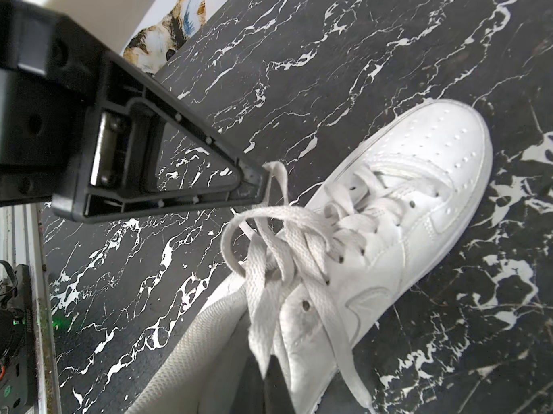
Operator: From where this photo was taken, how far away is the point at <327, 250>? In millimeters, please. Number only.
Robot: 126
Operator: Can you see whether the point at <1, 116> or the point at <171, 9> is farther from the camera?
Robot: point at <171, 9>
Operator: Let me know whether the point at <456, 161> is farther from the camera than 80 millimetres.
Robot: yep
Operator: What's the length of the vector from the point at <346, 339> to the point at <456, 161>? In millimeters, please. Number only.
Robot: 116
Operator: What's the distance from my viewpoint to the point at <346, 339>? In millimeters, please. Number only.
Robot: 129
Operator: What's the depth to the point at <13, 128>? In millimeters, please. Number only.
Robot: 85
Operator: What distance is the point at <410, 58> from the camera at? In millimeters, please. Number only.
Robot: 281
